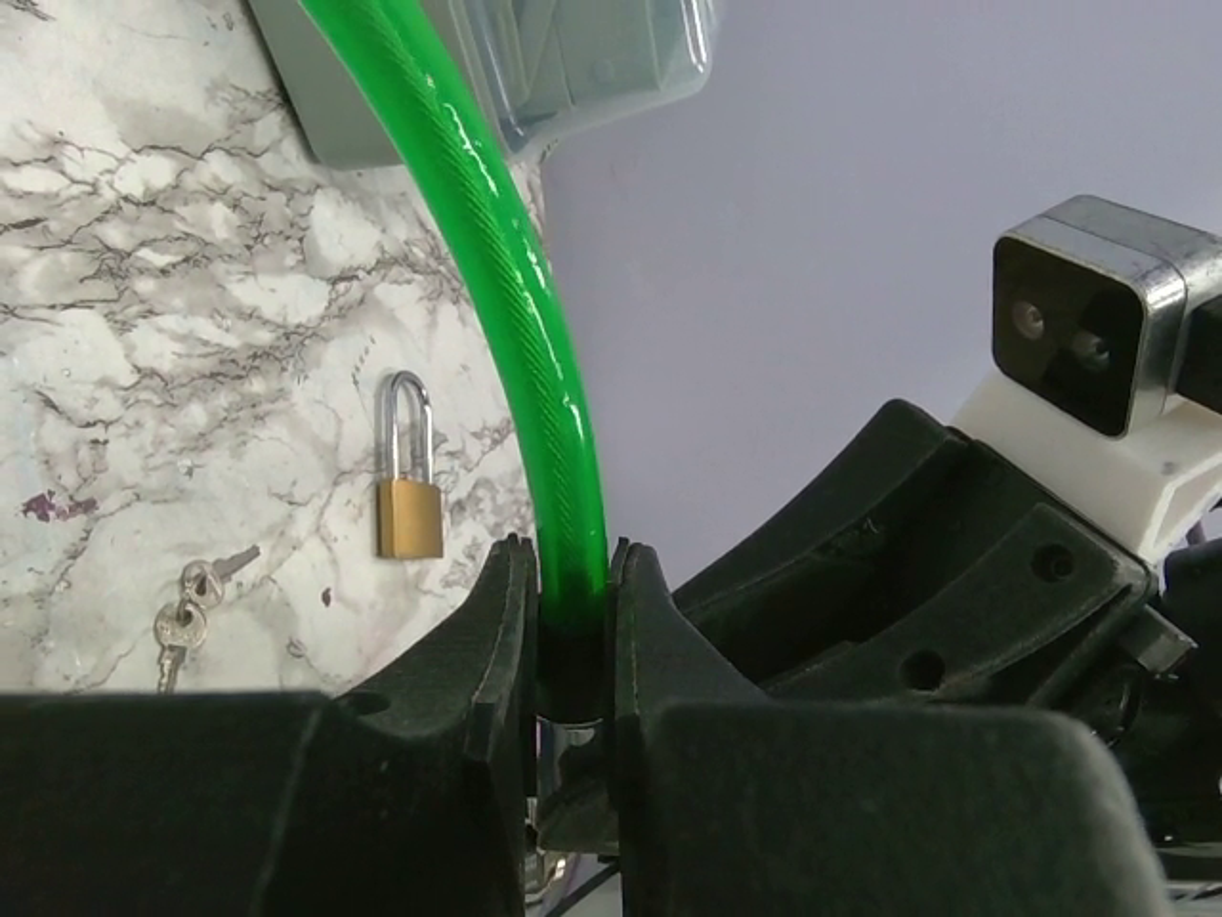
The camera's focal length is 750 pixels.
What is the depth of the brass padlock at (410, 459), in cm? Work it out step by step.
Physical span ≈ 11.5 cm
Edge pixels: (410, 373), (410, 558)
Span in pixels = 558 - 373 = 185 px
Distance from the camera = focal length × physical span / span in pixels = 750 × 11.5 / 185 = 46.6 cm
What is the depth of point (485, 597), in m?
0.11
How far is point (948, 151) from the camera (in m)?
0.71
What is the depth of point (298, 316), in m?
0.38
